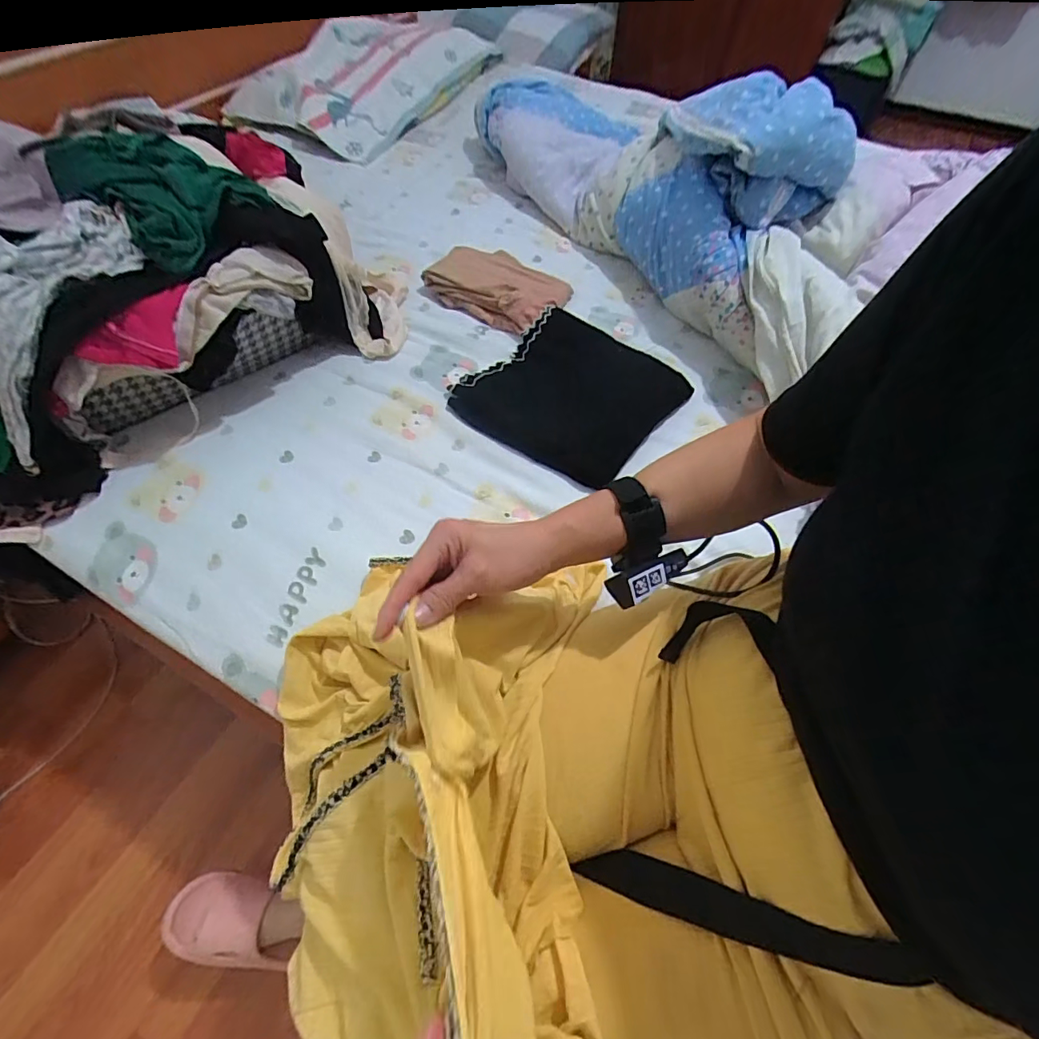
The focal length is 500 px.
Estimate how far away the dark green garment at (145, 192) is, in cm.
63.0
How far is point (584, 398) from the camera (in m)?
0.725
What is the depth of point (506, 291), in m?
0.859
